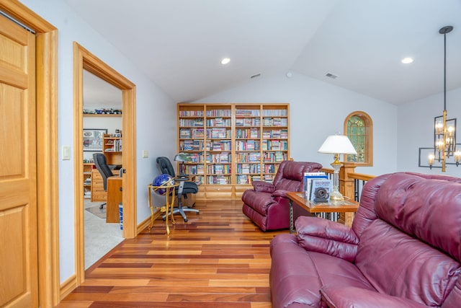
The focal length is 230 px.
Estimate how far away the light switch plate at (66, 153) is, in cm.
177.1
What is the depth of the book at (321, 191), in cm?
244.5
